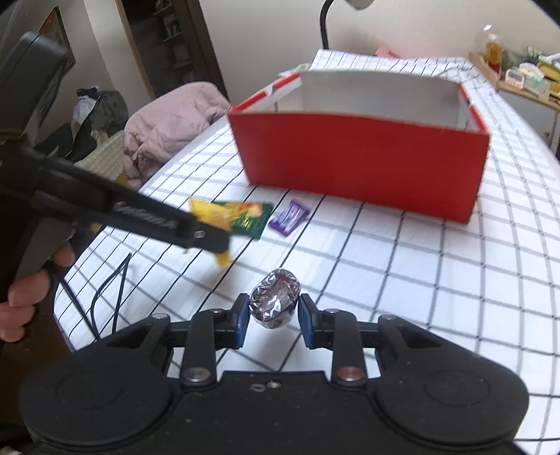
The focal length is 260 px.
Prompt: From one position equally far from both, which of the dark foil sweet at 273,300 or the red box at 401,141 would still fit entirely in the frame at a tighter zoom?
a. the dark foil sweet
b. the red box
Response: a

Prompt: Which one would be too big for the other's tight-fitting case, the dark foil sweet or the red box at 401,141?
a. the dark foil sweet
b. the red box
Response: b

